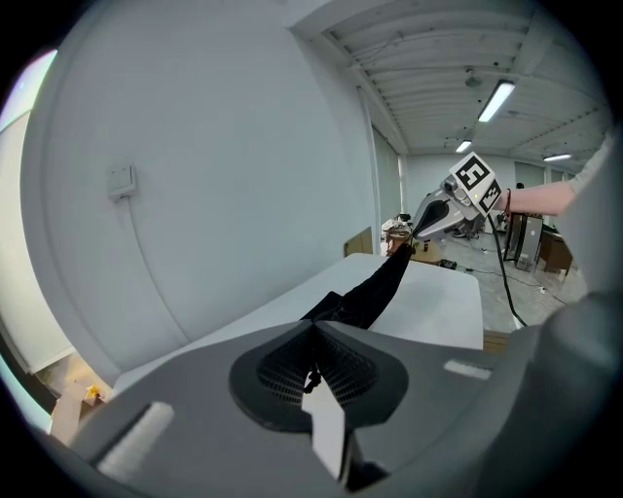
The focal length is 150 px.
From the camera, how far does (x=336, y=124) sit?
2.975 ft

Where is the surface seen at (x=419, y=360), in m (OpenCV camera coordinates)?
(0.047, 0.049, 0.044)

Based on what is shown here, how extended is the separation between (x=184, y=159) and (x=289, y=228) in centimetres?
50.6

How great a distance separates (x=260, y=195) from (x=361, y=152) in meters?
1.247

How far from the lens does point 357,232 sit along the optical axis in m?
1.305

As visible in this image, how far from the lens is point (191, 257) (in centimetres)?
40.0

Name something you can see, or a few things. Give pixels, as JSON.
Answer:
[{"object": "bag", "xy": [362, 295]}]

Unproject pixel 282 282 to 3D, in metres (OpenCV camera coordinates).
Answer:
(-0.130, 0.177, 0.693)

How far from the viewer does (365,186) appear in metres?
1.371

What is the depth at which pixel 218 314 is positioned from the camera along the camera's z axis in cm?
46.7

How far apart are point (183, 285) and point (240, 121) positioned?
25.35 inches

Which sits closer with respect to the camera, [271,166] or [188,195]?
[188,195]

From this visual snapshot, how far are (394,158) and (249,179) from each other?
14.495 ft

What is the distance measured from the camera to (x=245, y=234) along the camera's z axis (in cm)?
53.7

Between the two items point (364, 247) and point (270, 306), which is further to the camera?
point (364, 247)

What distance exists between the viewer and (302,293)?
1.730ft

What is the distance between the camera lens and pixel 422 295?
0.389 m

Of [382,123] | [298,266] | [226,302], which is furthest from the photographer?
[382,123]
